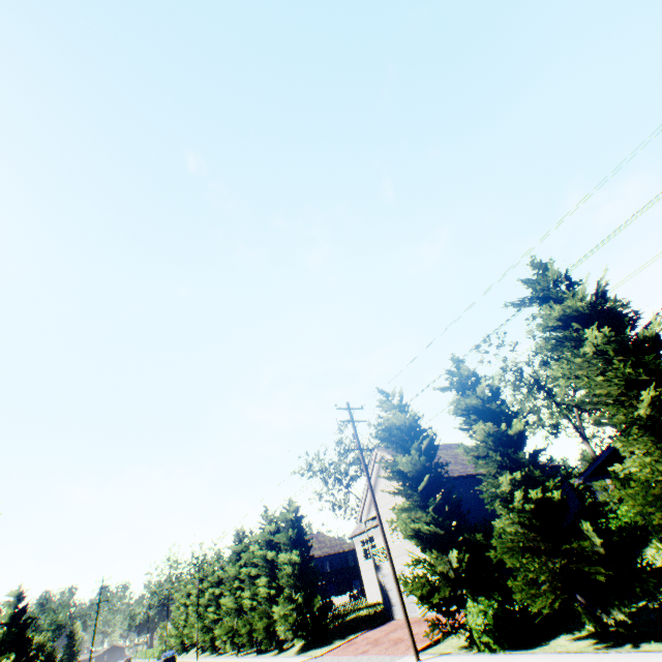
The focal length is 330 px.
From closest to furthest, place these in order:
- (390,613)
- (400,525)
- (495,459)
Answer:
(495,459) → (400,525) → (390,613)

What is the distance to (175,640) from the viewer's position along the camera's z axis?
201 feet

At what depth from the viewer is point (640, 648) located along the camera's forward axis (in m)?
9.23

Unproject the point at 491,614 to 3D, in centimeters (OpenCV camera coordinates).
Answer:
(604, 1066, 1243)

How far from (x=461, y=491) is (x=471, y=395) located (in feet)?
38.7

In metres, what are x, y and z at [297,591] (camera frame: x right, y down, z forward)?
(-2.76, 21.38, 27.20)

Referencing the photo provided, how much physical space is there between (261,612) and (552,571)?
30.8 meters

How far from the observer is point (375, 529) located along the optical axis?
114 feet

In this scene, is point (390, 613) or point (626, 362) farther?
point (390, 613)

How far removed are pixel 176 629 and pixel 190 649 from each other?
6.79 metres

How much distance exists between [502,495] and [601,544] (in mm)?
3065

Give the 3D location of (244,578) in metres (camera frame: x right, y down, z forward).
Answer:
(-10.23, 29.35, 39.22)

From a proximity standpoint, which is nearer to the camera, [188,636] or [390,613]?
[390,613]

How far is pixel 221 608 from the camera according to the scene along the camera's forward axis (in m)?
45.2

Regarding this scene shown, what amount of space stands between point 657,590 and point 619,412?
8954mm

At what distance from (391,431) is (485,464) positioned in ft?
20.4

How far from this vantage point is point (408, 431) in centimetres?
1883

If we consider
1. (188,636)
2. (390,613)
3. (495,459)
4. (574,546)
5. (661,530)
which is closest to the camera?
(661,530)

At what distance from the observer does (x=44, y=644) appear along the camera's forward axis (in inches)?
1344

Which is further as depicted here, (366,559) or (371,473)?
(366,559)

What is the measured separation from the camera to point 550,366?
114 feet

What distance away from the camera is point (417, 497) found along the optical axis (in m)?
16.7

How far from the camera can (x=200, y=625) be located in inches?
1880
